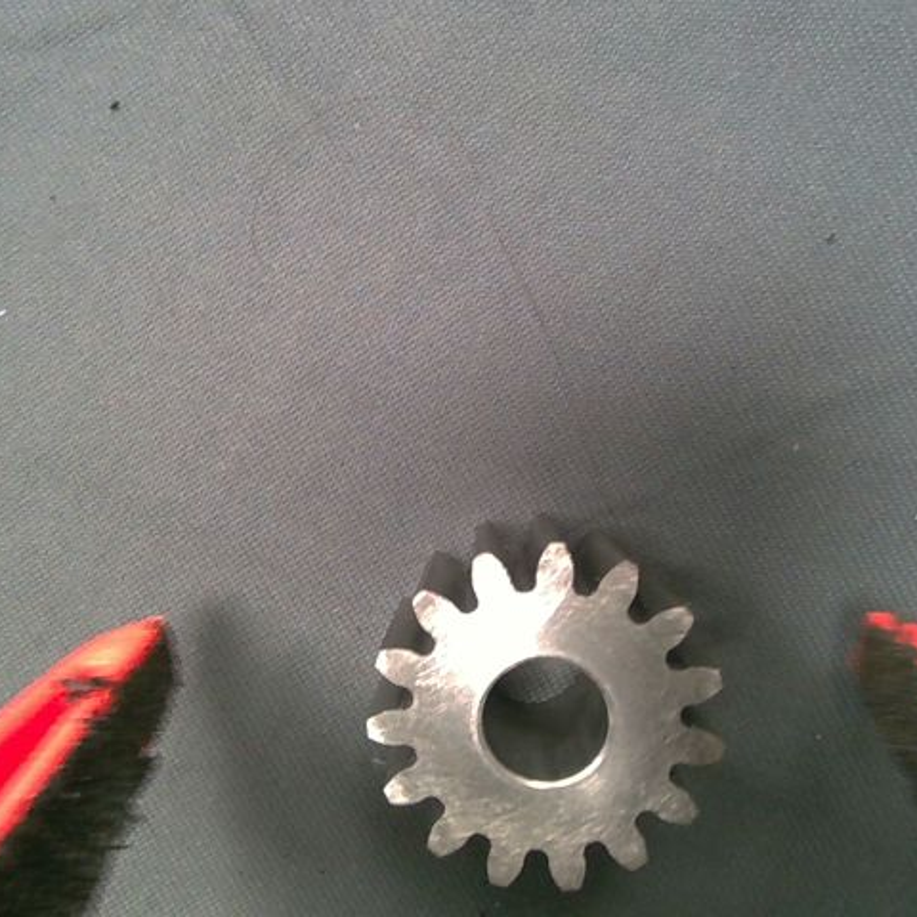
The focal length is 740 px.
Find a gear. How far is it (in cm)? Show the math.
Location: (547, 621)
Edge pixels: (375, 715), (681, 715)
Size in pixels = 681 - 375 = 306 px
Real size ≈ 3.6 cm
Depth = focal length * real size / size in pixels = 740 * 3.6 / 306 = 8.7 cm
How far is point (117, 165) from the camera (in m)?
0.108
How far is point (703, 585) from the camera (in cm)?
10.8
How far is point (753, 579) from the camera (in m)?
0.108
